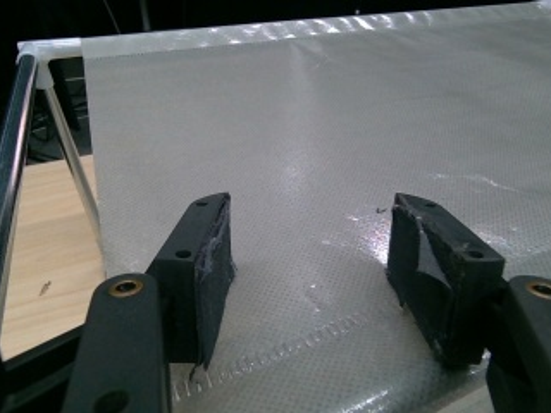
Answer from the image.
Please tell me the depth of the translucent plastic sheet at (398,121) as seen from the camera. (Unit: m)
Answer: The depth is 0.205 m.
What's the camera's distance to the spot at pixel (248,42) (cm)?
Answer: Around 27.7 cm.
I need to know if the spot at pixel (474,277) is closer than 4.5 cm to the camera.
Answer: No
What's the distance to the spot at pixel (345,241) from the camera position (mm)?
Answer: About 127 mm from the camera.
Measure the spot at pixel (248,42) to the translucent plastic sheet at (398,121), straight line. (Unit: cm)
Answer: 13.6 cm or so.
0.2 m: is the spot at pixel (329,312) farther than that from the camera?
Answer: No
